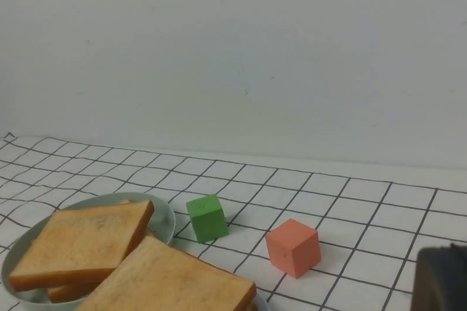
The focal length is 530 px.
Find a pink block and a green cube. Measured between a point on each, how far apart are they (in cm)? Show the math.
Pink block: pixel (292, 244), depth ≈ 47.6 cm
Green cube: pixel (204, 208), depth ≈ 55.2 cm
Gap across the image ≈ 8.8 cm
Depth gap = 55.2 − 47.6 = 7.6 cm
Total distance = √(gap across the image² + depth gap²) = √(8.8² + 7.6²) = 11.6 cm
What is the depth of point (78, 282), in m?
0.507
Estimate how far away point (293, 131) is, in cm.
66.2
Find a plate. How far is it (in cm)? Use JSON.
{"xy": [34, 299], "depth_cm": 51.9}
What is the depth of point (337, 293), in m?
0.460
